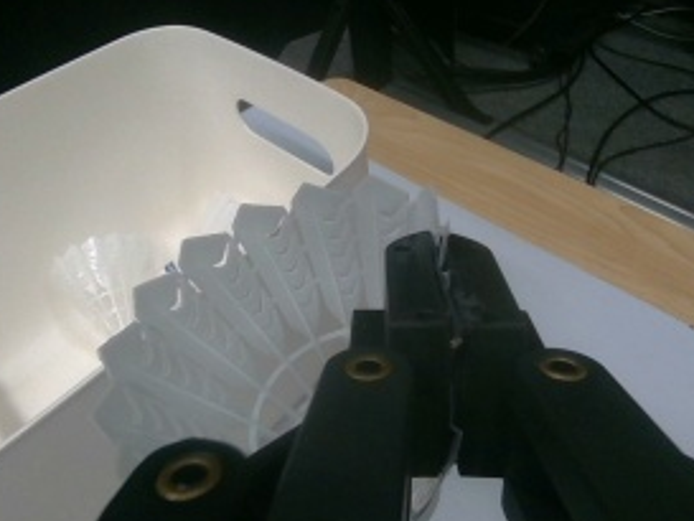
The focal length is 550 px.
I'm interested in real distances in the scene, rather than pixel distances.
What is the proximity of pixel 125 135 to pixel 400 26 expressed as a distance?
1.24 metres

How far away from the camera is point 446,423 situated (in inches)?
3.11

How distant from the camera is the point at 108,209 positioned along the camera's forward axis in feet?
1.20

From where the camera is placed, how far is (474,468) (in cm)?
7.9

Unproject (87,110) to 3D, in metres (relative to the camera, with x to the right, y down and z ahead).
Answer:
(-0.149, -0.087, 0.325)

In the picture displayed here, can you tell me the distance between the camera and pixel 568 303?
0.35 meters

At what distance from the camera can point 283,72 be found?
28.3 cm

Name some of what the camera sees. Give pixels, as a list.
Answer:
- skirt (260, 329)

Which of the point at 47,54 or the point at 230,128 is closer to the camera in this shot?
the point at 230,128

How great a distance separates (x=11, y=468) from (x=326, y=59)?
55.74 inches

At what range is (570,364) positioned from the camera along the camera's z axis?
2.77 inches

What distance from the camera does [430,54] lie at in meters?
1.43

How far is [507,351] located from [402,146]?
43.2cm

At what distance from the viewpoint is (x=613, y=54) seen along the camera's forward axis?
158.6 cm

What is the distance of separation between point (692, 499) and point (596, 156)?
143.3 centimetres

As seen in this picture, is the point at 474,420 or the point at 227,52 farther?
the point at 227,52

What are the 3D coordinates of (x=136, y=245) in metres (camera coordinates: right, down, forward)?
(-0.129, -0.010, 0.347)

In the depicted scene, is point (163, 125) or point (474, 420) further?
point (163, 125)
